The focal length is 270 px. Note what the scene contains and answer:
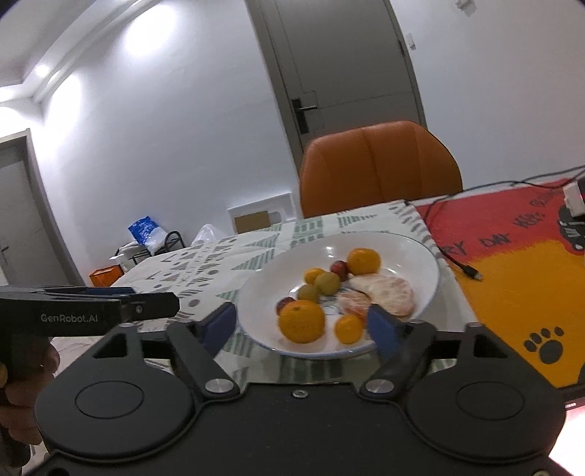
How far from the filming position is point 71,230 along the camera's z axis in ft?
6.689

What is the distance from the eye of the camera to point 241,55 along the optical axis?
4.654 ft

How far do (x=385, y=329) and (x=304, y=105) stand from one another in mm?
1665

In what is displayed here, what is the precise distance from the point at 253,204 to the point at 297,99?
0.739m

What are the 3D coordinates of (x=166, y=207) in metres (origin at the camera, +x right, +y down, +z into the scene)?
(-1.019, -0.255, 1.890)

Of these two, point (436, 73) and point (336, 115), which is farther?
point (336, 115)

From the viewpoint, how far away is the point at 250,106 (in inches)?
61.27

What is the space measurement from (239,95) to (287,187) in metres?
0.687

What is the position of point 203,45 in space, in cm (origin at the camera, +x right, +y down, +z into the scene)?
(-64.6, -130.2, 139.4)

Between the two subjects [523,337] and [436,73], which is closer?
[523,337]

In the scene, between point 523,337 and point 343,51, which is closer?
point 523,337

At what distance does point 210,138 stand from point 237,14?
905 millimetres

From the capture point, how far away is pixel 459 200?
1.495 feet

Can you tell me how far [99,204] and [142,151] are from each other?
28.16 inches

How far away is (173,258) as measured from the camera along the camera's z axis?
58.7 cm

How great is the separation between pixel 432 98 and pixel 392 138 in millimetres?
846

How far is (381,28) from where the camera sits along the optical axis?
126.1 cm

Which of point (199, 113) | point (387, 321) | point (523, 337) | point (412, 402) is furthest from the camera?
point (199, 113)

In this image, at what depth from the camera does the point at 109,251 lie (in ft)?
6.908

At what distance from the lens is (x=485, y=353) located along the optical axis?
7.0cm

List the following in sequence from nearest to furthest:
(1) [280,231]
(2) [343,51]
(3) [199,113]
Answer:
(1) [280,231] → (2) [343,51] → (3) [199,113]

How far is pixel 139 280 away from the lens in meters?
0.516

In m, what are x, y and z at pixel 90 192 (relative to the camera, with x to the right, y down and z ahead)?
(-1.890, -0.443, 1.889)
